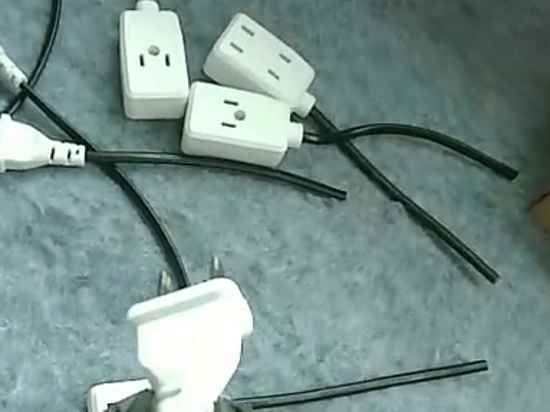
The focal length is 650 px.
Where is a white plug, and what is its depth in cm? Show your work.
Pixel: (233, 125)
Edge pixels: (185, 116), (302, 139)
Size in the image = sqrt((302 - 185)**2 + (139 - 116)**2) = 119 px
Actual size ~ 5.7 cm
Distance from the camera = focal length * actual size / size in the image = 650 * 5.7 / 119 = 31.1 cm
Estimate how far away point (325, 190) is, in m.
0.318
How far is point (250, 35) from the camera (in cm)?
31.2
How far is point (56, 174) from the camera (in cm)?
29.3
